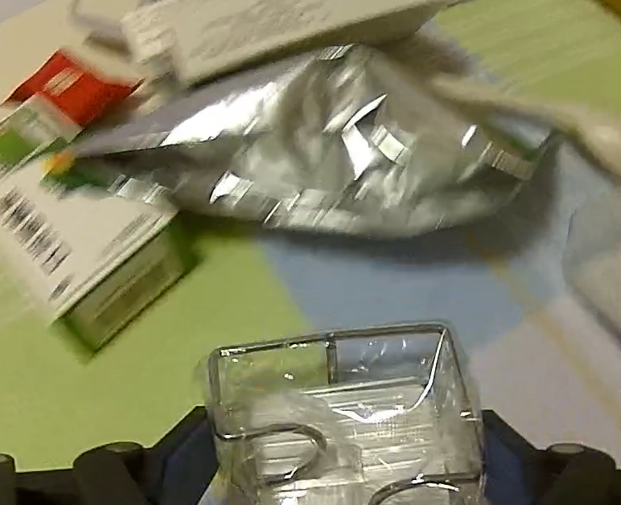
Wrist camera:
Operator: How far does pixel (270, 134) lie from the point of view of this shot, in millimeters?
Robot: Approximately 207 mm
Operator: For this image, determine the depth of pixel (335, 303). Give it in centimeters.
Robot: Approximately 21 cm
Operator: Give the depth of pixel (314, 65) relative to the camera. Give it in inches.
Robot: Approximately 8 in
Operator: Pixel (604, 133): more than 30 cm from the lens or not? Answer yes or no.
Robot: No
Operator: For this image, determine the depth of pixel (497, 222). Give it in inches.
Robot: Approximately 9 in
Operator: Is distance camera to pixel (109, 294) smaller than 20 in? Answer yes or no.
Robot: Yes
